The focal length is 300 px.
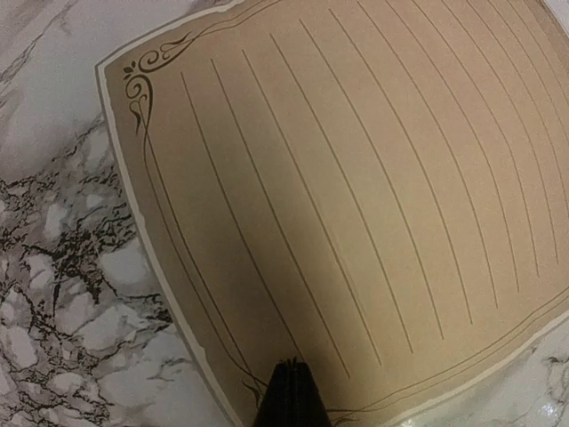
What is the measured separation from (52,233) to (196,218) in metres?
0.067

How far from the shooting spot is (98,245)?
3.84 inches

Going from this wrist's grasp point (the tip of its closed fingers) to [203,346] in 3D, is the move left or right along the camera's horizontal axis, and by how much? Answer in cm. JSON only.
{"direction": "left", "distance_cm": 3.2}

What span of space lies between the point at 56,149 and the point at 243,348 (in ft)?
0.366

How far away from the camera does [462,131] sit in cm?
9.8

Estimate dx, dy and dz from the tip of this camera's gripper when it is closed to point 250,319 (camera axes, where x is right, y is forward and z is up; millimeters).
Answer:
(-14, 3, 20)

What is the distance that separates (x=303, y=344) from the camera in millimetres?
96

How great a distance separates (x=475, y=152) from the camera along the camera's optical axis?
0.320 ft

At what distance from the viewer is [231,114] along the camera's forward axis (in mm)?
99

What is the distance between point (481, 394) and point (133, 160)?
0.169m

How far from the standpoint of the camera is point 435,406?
3.74 inches

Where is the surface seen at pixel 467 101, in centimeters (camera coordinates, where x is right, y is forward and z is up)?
(7.0, 9.8, 4.6)

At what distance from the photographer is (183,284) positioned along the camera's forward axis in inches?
3.82

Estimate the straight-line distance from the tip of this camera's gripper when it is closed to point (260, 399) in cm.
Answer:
1.7

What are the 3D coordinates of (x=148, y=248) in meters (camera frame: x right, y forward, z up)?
(-0.050, 0.098, -0.010)

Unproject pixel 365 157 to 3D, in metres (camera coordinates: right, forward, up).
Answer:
(0.025, 0.097, 0.021)

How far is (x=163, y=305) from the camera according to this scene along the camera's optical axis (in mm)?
97

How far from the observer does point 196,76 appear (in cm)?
9.9

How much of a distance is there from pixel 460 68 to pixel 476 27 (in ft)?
0.100

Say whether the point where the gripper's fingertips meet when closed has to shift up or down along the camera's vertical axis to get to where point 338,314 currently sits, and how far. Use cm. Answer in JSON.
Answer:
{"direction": "up", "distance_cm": 2.2}

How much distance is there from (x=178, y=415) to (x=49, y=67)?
16.8 cm

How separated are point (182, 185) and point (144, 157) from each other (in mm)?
19
